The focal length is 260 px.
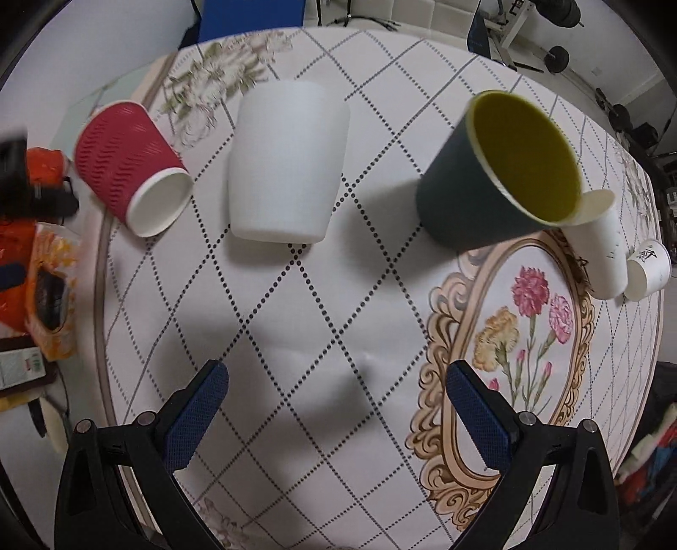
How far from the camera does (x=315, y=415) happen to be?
18.3cm

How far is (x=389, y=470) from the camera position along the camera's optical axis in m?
0.18

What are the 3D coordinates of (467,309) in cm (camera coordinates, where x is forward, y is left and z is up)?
(18.1, -10.7, -1.8)

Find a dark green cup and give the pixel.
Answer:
(499, 169)

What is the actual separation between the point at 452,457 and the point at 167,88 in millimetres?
495

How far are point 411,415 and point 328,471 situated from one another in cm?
8.5

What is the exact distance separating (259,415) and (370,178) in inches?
7.94

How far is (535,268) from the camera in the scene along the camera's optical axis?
17.9 cm

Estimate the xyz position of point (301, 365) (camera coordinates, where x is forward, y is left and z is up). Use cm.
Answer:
(18.4, 1.9, -5.7)

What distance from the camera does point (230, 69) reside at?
0.661 ft

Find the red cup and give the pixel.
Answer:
[130, 169]

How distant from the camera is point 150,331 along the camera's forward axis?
0.630 ft

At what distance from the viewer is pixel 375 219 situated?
0.18 metres

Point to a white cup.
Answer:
[287,165]

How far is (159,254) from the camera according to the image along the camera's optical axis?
0.626 feet

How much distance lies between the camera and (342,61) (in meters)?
0.18

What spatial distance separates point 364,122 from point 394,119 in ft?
0.08
